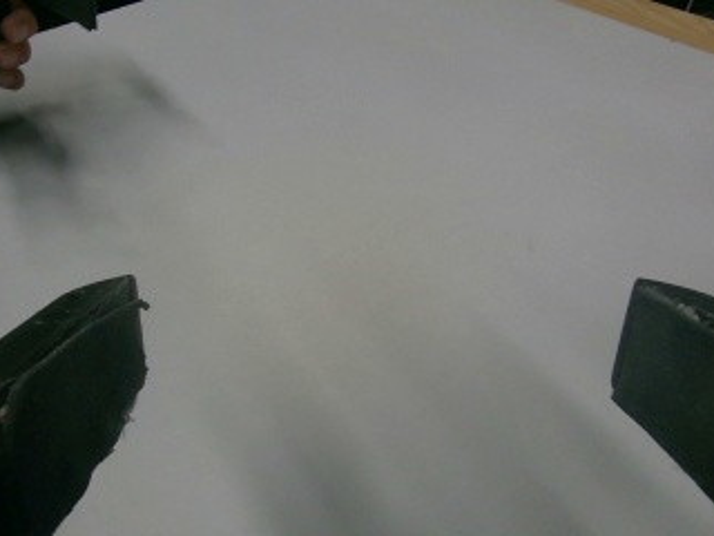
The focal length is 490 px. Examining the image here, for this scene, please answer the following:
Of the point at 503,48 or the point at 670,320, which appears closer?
the point at 670,320

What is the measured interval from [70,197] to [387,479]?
0.258m

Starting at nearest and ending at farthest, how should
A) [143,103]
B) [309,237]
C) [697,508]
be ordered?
[697,508], [309,237], [143,103]

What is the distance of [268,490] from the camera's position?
0.187m

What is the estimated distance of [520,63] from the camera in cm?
37.6

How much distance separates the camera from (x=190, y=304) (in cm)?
24.3

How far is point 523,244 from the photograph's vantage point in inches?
10.30

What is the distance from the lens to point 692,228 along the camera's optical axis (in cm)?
26.4

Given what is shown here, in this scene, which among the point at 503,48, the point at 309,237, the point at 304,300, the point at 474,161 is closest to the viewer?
the point at 304,300

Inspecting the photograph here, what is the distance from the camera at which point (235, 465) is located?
0.634 ft

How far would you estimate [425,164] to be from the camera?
30.6 centimetres

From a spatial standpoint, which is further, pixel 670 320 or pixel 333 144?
pixel 333 144

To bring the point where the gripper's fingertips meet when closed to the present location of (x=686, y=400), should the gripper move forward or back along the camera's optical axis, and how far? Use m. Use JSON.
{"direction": "back", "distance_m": 0.037}

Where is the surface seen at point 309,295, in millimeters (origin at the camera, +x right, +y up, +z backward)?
(-25, -14, -245)

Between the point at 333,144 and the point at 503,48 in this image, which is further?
the point at 503,48

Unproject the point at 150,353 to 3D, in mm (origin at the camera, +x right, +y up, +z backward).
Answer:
(-99, -41, -226)

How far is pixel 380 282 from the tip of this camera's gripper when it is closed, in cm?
13.7

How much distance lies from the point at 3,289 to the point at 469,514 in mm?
260

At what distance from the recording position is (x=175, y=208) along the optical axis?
0.289 metres

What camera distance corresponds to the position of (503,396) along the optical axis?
0.684 ft

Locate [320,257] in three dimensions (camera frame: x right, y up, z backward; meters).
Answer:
(-0.020, 0.005, -0.261)

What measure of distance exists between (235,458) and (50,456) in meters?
0.146

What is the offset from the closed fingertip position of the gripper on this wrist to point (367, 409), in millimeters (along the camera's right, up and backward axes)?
(2, -54, -94)

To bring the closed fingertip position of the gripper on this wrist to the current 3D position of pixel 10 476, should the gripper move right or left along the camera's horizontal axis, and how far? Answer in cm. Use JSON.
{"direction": "left", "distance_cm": 4.2}

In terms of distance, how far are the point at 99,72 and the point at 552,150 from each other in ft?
1.194

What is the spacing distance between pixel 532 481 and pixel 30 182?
0.340 m

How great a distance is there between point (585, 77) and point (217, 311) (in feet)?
1.011
